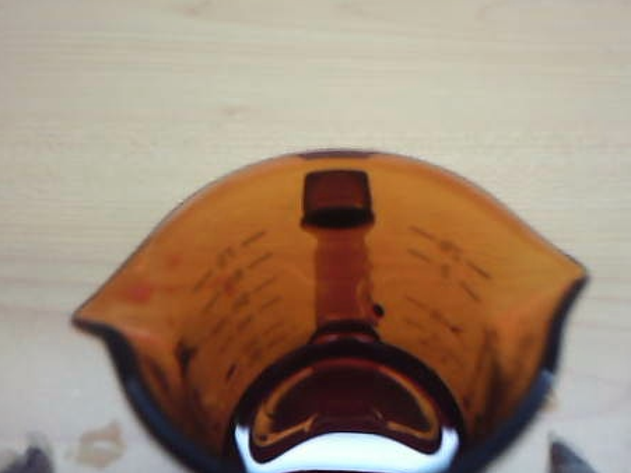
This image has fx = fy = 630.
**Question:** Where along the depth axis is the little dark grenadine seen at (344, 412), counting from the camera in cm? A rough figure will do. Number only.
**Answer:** 14

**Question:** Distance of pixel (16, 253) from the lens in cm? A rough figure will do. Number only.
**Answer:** 18

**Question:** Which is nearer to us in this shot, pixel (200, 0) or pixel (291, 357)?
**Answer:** pixel (291, 357)

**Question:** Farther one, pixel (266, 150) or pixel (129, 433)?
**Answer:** pixel (266, 150)

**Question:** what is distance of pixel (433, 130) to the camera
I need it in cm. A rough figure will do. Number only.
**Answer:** 22

